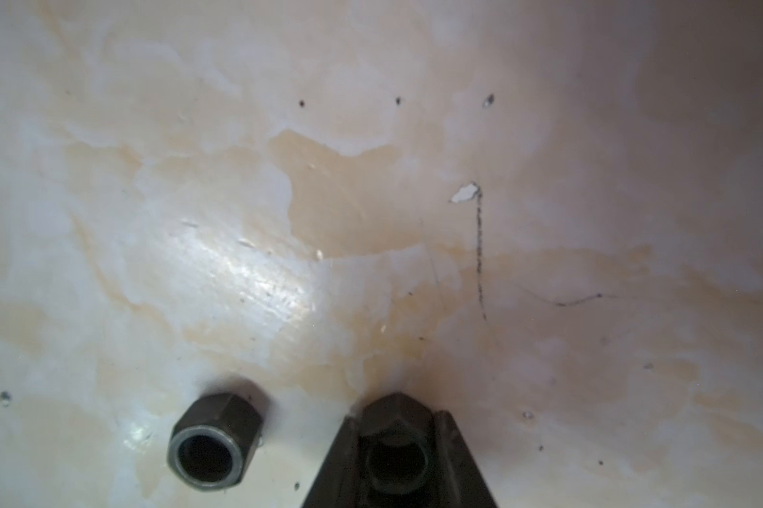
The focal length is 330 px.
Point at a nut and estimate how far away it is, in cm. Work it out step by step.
Location: (214, 438)
Endpoints: (175, 425), (248, 454)
Size in pixels = √((248 − 175)² + (454 − 425)²) = 79 px
True size ≈ 2.0 cm
Depth = focal length × true size ÷ size in pixels = 330 × 2.0 ÷ 79 = 8.4 cm
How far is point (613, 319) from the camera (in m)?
0.091
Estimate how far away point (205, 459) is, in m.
0.090
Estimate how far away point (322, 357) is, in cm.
9.3
